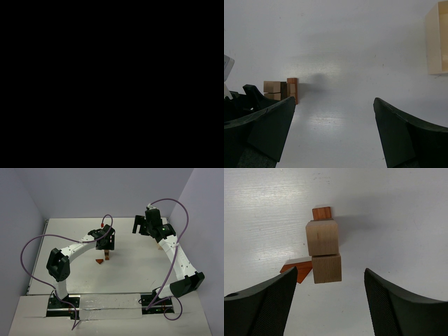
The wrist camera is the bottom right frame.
the reddish-brown block near (x=321, y=213) L/R of the gripper ... left
forward fingertip travel left to the reddish-brown block near (x=321, y=213) (millimeters) ... 108
